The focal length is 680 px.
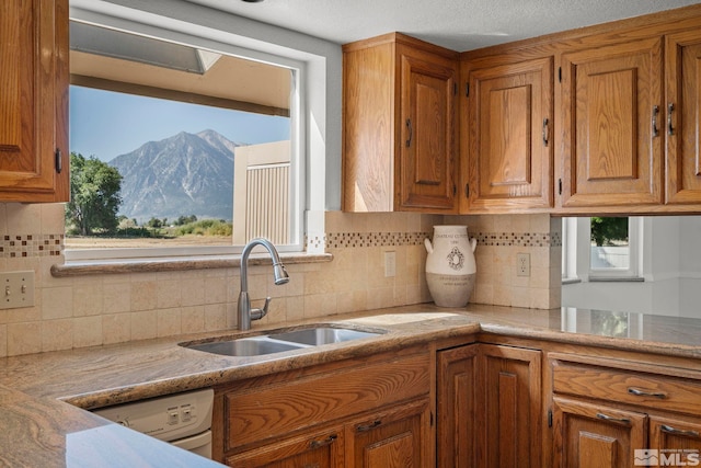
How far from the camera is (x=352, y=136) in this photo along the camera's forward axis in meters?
3.14

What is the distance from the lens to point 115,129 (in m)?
2.54

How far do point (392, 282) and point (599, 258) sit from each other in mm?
1712

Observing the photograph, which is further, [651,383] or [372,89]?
[372,89]

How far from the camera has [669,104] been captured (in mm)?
2680

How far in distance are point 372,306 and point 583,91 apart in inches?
53.7

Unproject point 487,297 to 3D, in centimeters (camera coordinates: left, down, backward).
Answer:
(-71, 33, -352)

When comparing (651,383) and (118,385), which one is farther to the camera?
(651,383)

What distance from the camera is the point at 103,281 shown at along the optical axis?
2338 millimetres

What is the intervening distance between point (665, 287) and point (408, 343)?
2.74 meters

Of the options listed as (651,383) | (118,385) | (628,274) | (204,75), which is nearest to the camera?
(118,385)

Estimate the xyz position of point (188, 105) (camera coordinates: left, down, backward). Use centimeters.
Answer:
(67, -53, -279)

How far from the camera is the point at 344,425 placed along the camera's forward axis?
2.28 meters

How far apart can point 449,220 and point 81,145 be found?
197 centimetres

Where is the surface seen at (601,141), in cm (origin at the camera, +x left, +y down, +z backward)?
(-106, -39, -285)

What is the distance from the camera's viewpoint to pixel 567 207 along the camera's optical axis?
295 cm

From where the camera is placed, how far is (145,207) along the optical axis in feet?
8.67

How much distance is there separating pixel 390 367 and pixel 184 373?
0.85 metres

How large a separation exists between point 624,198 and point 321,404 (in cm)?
152

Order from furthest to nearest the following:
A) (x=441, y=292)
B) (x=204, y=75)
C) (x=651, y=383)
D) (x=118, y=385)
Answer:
(x=441, y=292)
(x=204, y=75)
(x=651, y=383)
(x=118, y=385)

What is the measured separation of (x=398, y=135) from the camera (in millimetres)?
2975

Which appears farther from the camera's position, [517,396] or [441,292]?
[441,292]

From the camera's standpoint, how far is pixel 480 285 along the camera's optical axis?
355 centimetres
